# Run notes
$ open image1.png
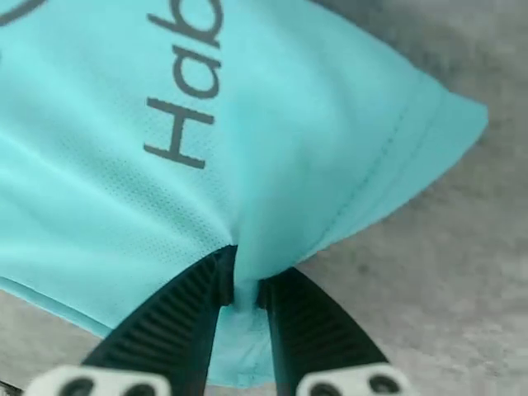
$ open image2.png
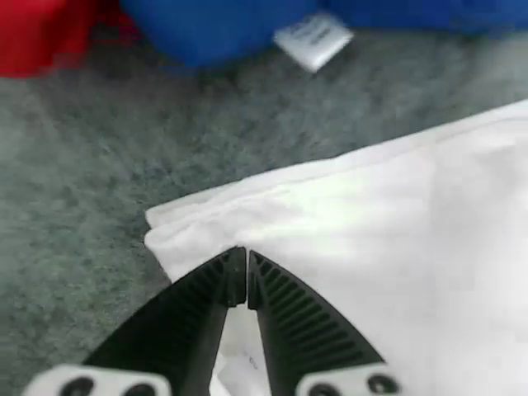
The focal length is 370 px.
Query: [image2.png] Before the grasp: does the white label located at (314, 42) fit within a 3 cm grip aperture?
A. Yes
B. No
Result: A.
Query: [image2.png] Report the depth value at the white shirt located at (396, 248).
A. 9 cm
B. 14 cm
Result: B.
